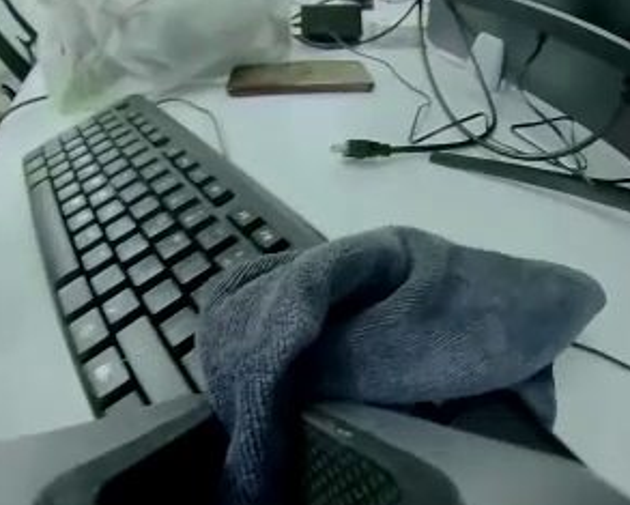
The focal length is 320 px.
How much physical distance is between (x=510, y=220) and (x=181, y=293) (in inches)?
7.99

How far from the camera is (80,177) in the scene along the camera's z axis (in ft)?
0.62

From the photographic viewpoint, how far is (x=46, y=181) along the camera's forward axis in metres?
0.19

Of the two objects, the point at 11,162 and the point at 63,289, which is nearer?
the point at 63,289

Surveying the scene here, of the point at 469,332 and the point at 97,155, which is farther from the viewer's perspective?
the point at 97,155

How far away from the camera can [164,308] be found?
5.26 inches

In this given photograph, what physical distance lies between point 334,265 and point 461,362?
0.06 m

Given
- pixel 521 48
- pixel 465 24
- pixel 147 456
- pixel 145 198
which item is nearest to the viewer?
pixel 147 456

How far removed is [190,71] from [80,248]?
9.79 inches

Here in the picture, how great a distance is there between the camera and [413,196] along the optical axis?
0.21 m

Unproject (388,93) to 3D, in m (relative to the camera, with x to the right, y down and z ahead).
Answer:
(0.080, -0.163, 0.315)

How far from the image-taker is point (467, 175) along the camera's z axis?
23.1 centimetres

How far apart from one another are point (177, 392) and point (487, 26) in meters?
0.44

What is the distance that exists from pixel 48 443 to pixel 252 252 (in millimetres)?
115

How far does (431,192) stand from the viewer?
21.8 cm

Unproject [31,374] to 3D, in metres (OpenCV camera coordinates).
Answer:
(-0.141, 0.066, 0.122)

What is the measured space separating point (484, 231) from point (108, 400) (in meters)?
0.22

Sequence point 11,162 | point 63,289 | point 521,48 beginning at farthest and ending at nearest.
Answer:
point 521,48
point 11,162
point 63,289

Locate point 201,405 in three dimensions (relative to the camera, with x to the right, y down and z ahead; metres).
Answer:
(-0.034, 0.049, 0.093)

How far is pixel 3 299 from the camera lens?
0.479 feet

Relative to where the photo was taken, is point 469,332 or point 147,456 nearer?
point 147,456

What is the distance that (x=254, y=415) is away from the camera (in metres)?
0.09

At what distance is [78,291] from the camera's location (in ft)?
0.45
